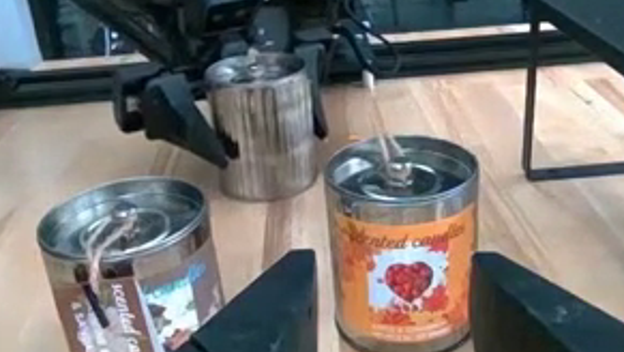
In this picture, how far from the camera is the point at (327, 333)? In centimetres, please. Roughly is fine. 38
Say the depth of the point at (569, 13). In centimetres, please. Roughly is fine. 40
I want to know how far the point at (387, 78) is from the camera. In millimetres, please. 788
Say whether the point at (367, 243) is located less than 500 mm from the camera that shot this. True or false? true
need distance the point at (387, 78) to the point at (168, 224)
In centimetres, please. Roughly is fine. 51
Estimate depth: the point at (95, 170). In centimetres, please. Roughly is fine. 61
